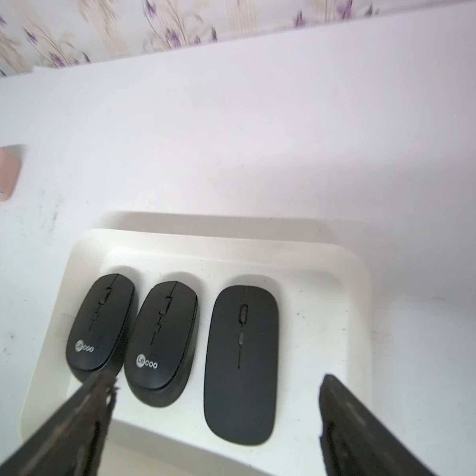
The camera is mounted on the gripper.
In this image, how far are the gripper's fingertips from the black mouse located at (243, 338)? 12.9 cm
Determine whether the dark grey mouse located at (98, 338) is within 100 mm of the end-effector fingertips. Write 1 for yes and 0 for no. 0
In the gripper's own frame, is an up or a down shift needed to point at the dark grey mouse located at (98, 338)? down
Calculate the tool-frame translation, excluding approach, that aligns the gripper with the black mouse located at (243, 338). right: 2.8 cm, then down: 7.9 cm
